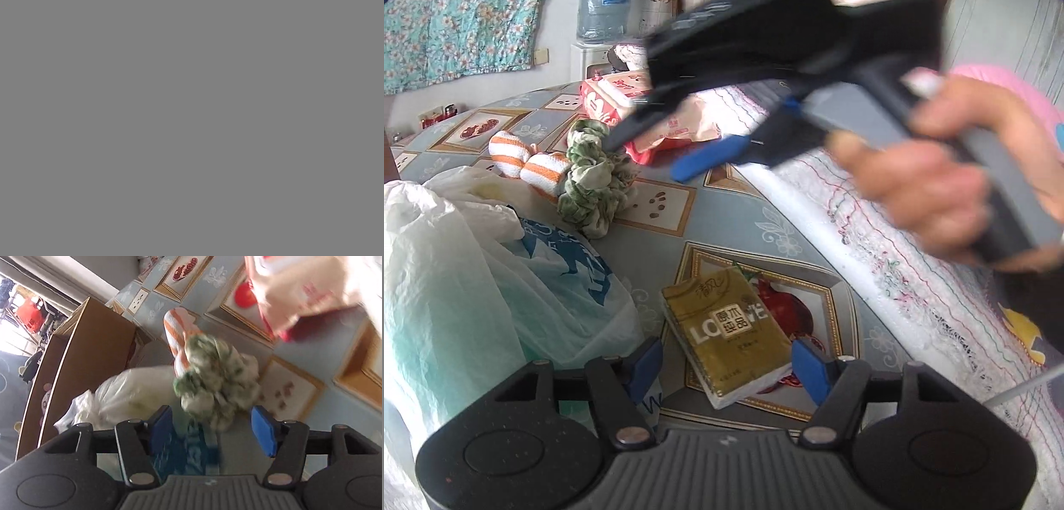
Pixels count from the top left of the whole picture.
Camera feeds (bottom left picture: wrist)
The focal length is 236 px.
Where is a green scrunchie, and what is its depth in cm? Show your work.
Pixel: (216, 377)
Edges: (195, 418), (233, 347)
Apparent size = √((233 − 195)² + (418 − 347)²) = 81 px
True size ≈ 7.8 cm
Depth = focal length × true size ÷ apparent size = 236 × 7.8 ÷ 81 = 22.7 cm
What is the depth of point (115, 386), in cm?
27.6
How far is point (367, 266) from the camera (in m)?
0.15
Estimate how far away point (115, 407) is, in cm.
25.4
